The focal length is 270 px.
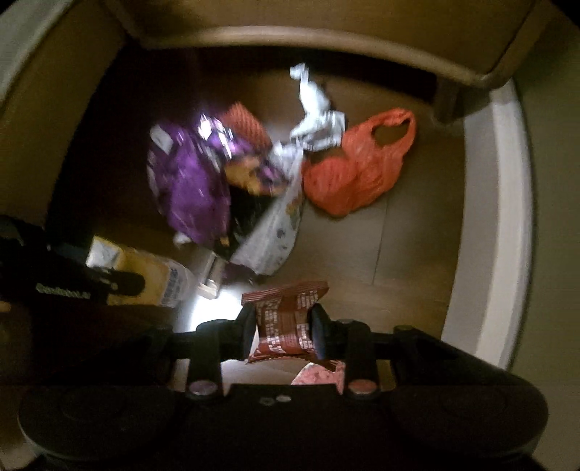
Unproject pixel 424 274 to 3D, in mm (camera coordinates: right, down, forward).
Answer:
(186, 33, 329)

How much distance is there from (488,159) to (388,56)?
183 mm

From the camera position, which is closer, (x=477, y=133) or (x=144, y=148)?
(x=477, y=133)

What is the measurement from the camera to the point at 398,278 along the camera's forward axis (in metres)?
0.333

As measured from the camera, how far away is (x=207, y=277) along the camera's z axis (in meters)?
0.359

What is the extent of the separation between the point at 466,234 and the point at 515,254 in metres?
0.096

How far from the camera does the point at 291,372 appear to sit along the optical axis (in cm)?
33.8

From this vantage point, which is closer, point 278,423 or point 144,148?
point 278,423

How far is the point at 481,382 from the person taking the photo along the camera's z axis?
5.2cm

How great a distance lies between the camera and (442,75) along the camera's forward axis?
0.757 ft

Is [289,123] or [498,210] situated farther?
[289,123]

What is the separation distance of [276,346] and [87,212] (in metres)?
0.461

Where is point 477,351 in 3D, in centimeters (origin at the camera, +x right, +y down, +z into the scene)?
(21.0, 11.1, 22.6)

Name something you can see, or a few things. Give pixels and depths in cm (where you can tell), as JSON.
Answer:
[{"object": "white printed packet", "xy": [276, 232], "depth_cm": 32.3}, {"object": "small dark red snack wrapper", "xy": [284, 318], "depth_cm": 13.4}, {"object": "carton", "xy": [156, 277]}]

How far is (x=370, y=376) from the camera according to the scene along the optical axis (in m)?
0.063

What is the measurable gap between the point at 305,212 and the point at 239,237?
9.5cm

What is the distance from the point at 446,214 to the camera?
332 mm

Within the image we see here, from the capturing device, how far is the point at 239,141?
0.298 metres
